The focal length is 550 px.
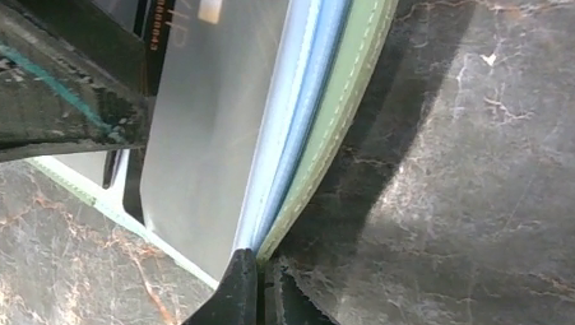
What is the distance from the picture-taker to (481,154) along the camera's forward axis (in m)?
0.131

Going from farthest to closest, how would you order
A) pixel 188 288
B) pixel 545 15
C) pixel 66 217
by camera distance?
pixel 66 217
pixel 188 288
pixel 545 15

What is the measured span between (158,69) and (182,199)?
0.040 meters

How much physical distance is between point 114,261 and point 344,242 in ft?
0.328

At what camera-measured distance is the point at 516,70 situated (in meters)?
0.126

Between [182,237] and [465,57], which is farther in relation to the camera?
[182,237]

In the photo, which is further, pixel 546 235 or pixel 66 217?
pixel 66 217

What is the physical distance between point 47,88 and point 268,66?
0.053 metres

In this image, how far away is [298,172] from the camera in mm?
138

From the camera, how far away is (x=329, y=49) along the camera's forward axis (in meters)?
0.129

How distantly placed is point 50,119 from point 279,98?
0.057m

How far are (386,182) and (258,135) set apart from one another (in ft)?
0.117

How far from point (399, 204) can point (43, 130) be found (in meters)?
0.092

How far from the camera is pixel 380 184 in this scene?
0.477ft

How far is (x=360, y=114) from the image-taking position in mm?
147

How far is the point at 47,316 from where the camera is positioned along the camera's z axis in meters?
0.235

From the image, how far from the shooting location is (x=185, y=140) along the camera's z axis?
16.1cm

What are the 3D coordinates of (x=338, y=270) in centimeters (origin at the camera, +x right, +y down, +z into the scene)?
(1.4, 3.1, 15.4)

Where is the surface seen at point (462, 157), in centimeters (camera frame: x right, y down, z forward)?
(4.2, -0.1, 13.4)

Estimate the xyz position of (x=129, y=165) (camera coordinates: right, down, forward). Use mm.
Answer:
(-52, 1, 180)

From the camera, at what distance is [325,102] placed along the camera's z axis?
0.133m

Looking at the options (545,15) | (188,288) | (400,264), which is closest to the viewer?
(545,15)

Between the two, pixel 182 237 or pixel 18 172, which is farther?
pixel 18 172
